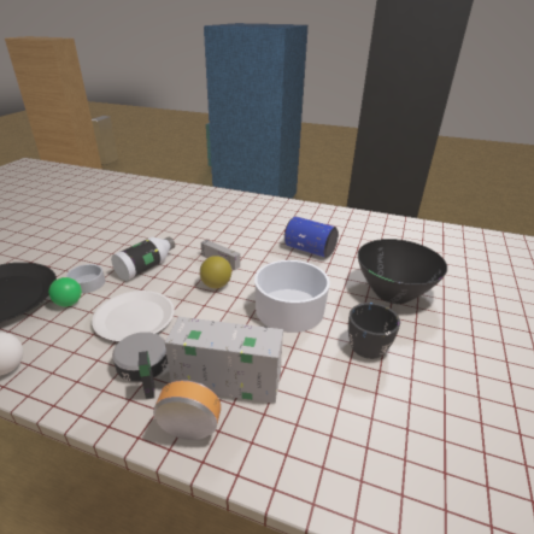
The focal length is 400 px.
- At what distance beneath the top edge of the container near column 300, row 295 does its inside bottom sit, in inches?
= 3
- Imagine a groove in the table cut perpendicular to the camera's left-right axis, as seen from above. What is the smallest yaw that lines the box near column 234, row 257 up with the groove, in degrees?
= 55
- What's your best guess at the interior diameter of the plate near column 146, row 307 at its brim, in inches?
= 5
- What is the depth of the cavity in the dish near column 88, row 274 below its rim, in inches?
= 1
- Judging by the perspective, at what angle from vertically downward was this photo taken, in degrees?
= 57
